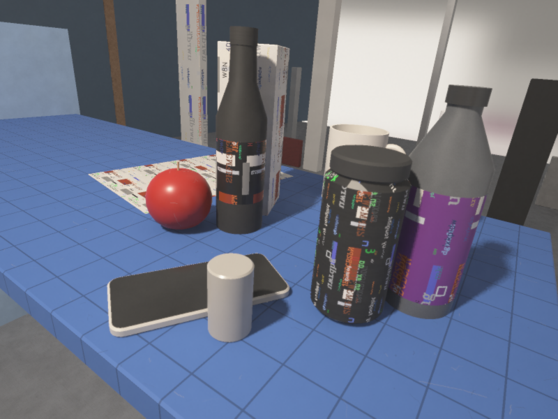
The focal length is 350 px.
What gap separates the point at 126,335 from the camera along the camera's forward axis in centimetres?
26.6

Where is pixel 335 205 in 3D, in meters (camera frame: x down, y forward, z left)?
(-0.003, 0.262, -0.043)

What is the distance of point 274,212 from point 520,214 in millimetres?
1148

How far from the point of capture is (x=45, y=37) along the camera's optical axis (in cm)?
101.1

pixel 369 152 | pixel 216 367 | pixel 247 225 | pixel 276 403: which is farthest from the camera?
pixel 247 225

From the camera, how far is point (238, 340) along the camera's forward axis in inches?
10.62

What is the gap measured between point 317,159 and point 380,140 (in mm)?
2436

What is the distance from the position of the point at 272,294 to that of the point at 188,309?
0.074 meters

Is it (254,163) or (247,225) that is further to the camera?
(247,225)

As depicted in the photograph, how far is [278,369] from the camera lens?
0.249 meters

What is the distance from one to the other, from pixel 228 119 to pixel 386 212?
0.212 meters

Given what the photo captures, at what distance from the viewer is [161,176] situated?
40.8 cm

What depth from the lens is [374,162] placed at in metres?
0.242

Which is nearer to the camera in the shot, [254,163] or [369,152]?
[369,152]

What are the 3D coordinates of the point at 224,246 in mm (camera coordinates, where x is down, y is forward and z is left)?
(42, 406, 63)

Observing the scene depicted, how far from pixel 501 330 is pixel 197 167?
54.7 cm

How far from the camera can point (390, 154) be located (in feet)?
0.877

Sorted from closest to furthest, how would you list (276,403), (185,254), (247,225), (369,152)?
(276,403)
(369,152)
(185,254)
(247,225)

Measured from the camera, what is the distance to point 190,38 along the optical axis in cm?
155.7

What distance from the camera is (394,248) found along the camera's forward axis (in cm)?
27.5

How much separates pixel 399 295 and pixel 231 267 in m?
0.157

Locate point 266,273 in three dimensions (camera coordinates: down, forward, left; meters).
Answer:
(0.063, 0.345, 0.012)
